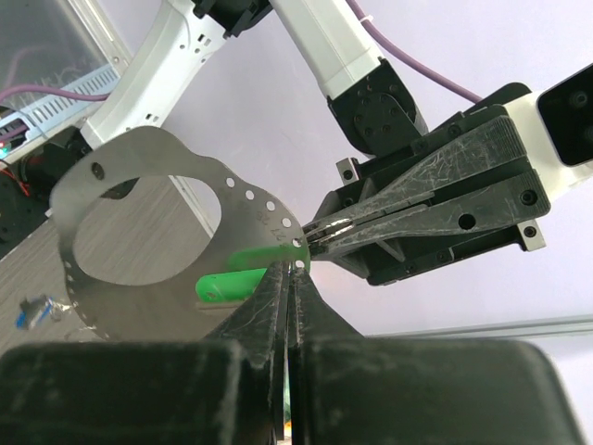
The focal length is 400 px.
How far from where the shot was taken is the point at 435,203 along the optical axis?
19.0cm

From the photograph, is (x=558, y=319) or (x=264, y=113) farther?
(x=558, y=319)

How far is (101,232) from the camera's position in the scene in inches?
23.97

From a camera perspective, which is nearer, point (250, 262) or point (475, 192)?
point (250, 262)

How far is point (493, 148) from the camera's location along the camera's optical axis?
0.631 ft

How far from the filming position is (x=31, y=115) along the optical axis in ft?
1.783

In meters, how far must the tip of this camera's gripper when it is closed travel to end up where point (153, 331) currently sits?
0.066

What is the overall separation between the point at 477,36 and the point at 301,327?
0.656 metres

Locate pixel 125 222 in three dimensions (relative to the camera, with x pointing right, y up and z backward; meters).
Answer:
(-0.280, 0.001, -0.654)

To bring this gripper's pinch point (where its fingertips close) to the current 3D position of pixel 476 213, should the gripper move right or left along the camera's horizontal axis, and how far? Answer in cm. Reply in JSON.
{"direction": "right", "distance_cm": 8.8}

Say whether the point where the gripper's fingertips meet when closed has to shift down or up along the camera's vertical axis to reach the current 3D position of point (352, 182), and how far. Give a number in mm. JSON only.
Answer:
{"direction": "up", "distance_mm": 43}

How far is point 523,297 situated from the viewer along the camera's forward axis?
86.1cm

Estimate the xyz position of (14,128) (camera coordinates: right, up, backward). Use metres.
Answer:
(-0.370, 0.123, -0.521)

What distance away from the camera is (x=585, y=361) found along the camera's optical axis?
83.5 centimetres

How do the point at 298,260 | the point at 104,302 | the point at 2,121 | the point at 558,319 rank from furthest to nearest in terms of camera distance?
1. the point at 558,319
2. the point at 2,121
3. the point at 104,302
4. the point at 298,260

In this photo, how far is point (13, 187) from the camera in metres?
0.496

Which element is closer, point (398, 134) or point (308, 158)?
point (398, 134)

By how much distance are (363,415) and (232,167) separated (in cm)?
83.3

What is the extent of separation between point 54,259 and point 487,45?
696 mm

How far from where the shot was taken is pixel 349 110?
315 mm

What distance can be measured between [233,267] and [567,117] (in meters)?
0.179

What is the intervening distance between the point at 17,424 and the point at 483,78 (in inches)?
28.65

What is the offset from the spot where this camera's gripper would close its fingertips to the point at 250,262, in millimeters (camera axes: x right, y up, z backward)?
(-15, 4, -10)

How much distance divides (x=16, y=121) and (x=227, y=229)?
519 millimetres

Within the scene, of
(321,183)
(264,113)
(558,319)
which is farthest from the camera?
(558,319)

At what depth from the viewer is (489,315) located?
3.009ft

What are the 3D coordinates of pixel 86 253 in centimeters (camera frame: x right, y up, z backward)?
(-30.5, -4.5, -57.8)
